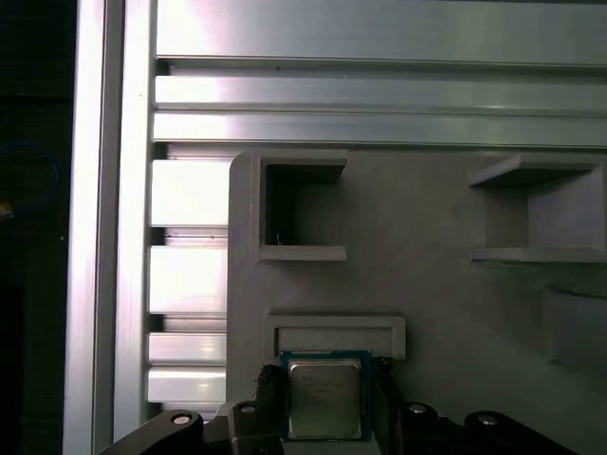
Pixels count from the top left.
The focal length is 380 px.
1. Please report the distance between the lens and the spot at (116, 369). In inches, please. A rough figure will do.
Around 7 inches.
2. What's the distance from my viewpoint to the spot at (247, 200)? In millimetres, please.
Around 169 millimetres.
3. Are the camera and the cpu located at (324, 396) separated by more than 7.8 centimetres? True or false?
True.
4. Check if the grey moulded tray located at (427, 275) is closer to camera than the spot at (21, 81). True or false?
True.
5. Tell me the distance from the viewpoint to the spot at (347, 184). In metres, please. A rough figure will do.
Around 0.17 metres.
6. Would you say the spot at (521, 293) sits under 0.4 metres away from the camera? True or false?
True.
